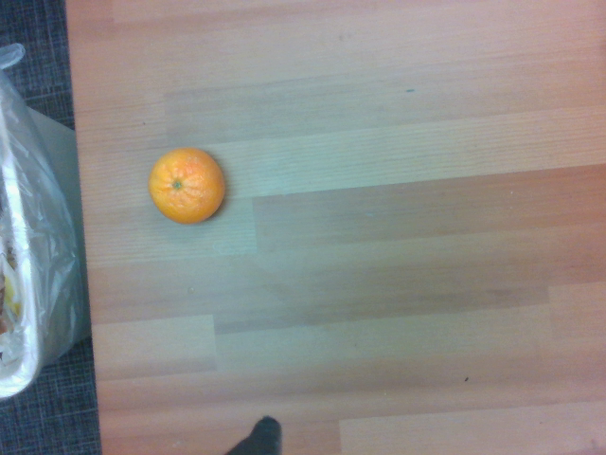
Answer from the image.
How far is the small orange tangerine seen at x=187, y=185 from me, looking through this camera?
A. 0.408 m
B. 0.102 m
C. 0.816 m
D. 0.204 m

A.

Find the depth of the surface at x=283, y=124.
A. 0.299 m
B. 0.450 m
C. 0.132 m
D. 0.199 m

B.

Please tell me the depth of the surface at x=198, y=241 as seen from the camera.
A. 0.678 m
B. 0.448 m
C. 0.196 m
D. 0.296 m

B.

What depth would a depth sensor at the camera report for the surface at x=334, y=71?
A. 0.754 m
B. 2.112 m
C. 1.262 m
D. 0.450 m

D.

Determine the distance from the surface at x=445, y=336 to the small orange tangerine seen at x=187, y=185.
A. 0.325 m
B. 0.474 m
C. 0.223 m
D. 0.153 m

C.

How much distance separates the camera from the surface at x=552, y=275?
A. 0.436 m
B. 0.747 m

A.

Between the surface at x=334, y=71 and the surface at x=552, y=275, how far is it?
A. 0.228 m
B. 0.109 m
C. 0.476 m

A.

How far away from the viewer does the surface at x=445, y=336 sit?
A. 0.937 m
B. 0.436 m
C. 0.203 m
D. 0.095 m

B.

